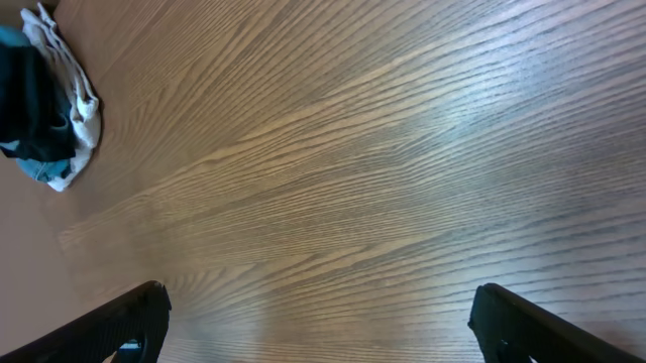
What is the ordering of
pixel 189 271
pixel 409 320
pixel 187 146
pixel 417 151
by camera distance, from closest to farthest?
1. pixel 417 151
2. pixel 409 320
3. pixel 187 146
4. pixel 189 271

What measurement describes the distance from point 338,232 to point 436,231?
10.7 centimetres

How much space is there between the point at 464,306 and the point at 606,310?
0.336 feet

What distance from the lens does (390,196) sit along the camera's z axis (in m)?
0.323

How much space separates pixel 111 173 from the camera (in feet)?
2.047

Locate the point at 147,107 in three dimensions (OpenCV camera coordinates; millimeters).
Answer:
(-271, -114, 512)

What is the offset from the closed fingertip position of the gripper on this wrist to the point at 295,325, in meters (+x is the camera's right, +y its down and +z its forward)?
(-0.033, 0.160, 0.342)

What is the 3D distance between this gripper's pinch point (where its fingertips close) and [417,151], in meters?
0.231

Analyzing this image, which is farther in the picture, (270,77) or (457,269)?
(270,77)

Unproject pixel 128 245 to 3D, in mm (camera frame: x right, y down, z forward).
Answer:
(-382, 131, 649)

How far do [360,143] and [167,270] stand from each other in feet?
1.500

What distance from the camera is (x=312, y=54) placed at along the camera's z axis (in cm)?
33.6

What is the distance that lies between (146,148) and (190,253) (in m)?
0.188

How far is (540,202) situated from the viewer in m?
0.255

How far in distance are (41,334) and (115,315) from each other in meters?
1.035

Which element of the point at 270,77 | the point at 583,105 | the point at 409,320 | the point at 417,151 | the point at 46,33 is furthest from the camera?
the point at 46,33

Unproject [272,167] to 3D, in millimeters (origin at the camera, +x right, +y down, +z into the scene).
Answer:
(-58, -15, 398)

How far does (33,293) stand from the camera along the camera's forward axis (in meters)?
0.813

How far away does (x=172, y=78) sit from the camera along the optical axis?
465mm

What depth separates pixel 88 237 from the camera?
75.1 centimetres

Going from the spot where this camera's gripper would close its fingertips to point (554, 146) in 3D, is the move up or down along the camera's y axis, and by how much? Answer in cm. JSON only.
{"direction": "up", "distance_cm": 6.0}

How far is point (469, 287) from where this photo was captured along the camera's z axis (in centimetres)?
29.9

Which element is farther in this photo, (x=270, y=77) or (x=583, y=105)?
(x=270, y=77)

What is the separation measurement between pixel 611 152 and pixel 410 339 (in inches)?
9.74

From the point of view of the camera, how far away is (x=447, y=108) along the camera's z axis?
27.7 centimetres

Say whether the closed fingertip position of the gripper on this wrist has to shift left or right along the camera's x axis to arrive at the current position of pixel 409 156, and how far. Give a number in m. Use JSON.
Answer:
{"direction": "right", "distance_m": 0.083}

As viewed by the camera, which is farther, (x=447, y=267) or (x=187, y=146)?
(x=187, y=146)
